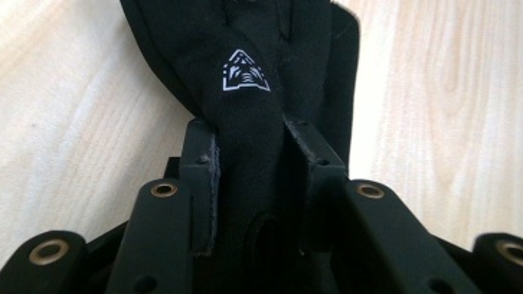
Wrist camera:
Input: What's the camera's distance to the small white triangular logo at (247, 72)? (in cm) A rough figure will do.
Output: Roughly 10 cm from the viewpoint.
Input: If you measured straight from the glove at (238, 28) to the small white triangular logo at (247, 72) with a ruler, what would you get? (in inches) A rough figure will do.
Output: About 1 in.
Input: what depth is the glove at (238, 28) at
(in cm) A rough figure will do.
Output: Somewhere near 11 cm.
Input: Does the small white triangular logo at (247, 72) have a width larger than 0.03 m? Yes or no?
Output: no
